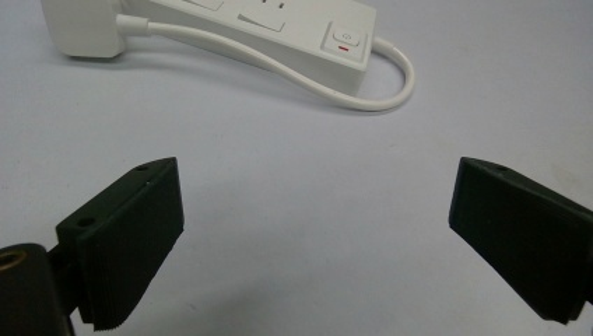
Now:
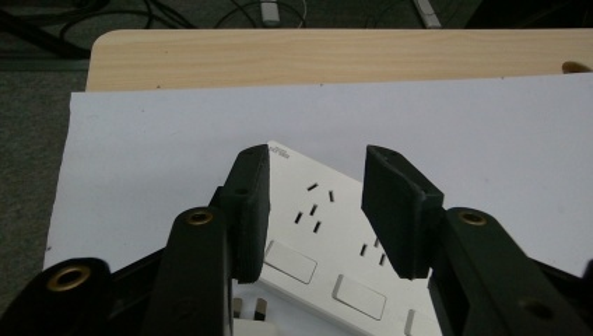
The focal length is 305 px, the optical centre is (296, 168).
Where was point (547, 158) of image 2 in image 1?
out of view
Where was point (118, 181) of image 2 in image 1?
out of view
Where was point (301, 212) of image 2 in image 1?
out of view
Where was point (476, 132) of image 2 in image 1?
out of view
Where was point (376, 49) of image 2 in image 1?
out of view
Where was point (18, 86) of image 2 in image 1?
out of view
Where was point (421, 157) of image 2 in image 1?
out of view
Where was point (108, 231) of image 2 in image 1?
out of view
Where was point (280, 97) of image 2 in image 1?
out of view
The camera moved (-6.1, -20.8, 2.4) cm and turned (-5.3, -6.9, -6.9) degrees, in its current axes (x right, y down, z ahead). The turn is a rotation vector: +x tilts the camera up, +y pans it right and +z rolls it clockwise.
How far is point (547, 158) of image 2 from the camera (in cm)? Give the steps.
Match in image 1: out of view, so can't triangulate
Estimated depth ≈ 26.9 cm
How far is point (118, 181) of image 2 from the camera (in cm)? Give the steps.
Match in image 1: out of view, so can't triangulate
Estimated depth ≈ 20.4 cm
